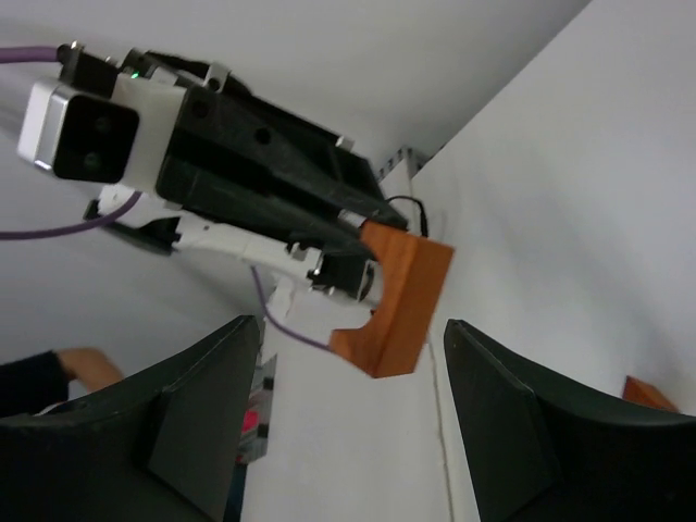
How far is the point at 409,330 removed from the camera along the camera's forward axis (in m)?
0.18

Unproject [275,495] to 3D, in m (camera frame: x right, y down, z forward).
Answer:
(-0.152, 0.433, 0.803)

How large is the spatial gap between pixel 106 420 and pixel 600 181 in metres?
0.50

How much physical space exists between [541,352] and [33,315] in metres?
1.39

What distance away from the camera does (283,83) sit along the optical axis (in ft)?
2.51

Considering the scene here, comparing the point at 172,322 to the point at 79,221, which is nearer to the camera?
the point at 79,221

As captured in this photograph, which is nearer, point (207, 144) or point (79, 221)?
point (207, 144)

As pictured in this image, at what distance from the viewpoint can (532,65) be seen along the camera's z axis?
0.61m

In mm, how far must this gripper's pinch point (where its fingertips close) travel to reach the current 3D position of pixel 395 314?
26

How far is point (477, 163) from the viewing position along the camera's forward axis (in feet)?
2.11

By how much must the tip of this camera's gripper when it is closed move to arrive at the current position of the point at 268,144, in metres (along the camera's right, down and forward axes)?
(-0.039, -0.080, 0.056)

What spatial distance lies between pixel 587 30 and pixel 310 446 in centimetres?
75.9

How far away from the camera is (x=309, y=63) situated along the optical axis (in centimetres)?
73.7

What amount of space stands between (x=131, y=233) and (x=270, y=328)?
25.11 inches

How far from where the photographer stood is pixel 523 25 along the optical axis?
0.68 m

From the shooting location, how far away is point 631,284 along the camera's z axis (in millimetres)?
388

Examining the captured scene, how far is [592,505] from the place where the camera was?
0.06 m

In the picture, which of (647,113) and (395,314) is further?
(647,113)

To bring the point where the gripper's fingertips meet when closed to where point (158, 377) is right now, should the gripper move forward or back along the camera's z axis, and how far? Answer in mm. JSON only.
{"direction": "back", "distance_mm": 59}

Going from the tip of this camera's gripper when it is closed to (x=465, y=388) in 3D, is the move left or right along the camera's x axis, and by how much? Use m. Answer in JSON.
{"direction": "right", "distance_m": 0.034}

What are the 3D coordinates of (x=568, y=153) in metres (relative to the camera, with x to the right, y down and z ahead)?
(0.251, -0.133, 0.503)

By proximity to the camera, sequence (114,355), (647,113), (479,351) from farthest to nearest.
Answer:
(114,355) > (647,113) > (479,351)

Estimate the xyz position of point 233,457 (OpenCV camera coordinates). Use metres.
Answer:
(-0.034, 0.053, 0.119)

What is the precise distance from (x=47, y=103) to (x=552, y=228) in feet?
1.53

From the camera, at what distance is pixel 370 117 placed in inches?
32.46

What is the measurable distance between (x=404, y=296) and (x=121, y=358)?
152.5 centimetres

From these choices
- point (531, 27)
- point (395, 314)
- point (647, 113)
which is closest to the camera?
point (395, 314)
